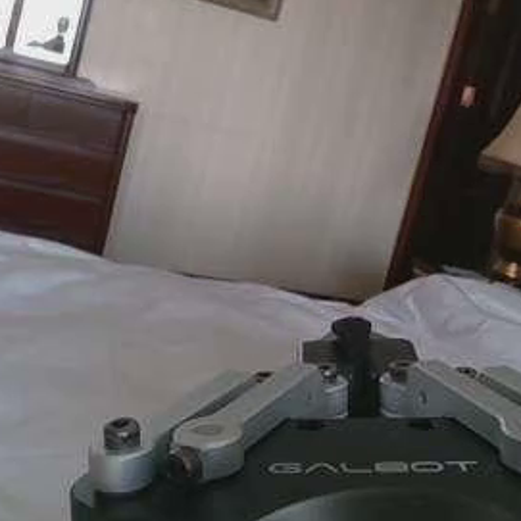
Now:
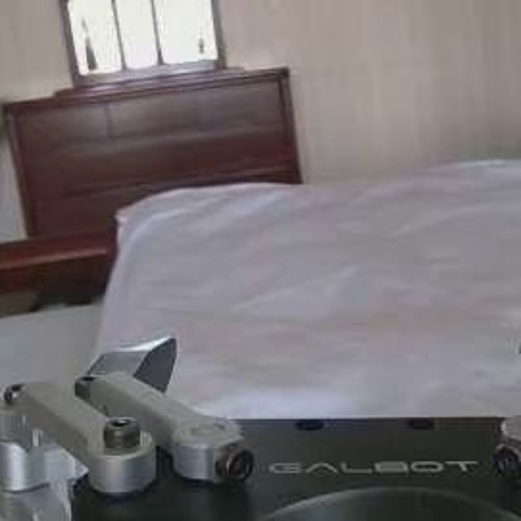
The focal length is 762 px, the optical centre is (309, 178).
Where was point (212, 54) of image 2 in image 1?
[66, 52]
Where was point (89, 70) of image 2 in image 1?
out of view
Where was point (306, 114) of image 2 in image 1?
[140, 149]
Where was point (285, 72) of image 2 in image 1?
[134, 107]
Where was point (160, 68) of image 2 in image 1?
[6, 52]
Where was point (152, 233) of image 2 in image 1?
out of view
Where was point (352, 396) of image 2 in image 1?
out of view
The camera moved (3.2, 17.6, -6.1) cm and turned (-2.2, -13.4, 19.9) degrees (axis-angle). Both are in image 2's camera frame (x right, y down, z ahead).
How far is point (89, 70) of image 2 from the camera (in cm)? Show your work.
Same point in image 1: out of view, so can't triangulate
Depth by eye ≈ 342.9 cm
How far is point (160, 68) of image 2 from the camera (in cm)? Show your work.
Same point in image 1: (6, 52)
Lens distortion: small
Corrected for the turn = (6, 52) rotated by (2.2, 13.4, -19.9) degrees = (166, 106)
Disparity in y = 106 − 68 = 38 px
Pixels from centre = 106 − 178 = -72 px
Depth = (focal length × move down − pixels from centre × move ahead) ÷ disparity = (762 × 17.6 − (-72) × (-6.1)) ÷ 38 = (13411.2 − 439.2) ÷ 38 = 12972 ÷ 38 = 341.4 cm
